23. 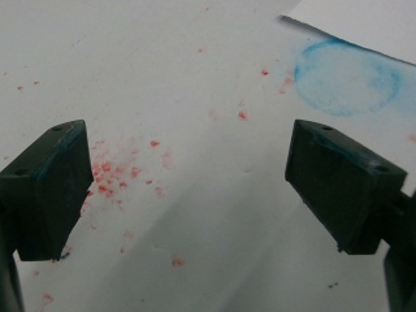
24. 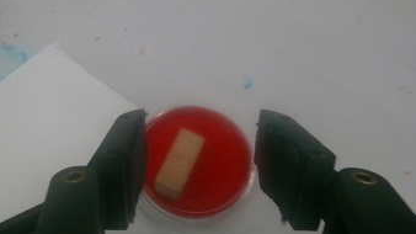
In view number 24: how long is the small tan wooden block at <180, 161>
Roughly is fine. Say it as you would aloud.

Four centimetres.

